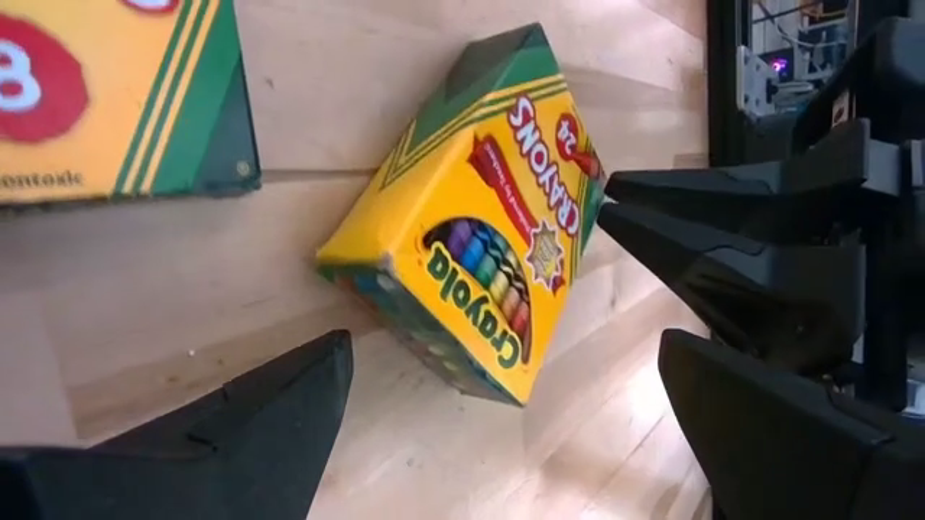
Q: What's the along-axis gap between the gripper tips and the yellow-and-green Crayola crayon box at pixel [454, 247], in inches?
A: 0.6
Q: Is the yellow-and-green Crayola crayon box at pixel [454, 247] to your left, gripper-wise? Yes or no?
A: Yes
